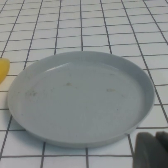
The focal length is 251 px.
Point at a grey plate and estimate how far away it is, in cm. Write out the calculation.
Pixel: (80, 99)
Edge pixels: (7, 99), (154, 99)
Span in pixels = 154 − 7 = 147 px
Physical span ≈ 18.8 cm
Distance = focal length × physical span ÷ span in pixels = 251 × 18.8 ÷ 147 = 32.1 cm
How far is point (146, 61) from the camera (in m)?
0.41
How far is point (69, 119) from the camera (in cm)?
32.2
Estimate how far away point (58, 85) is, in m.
0.38
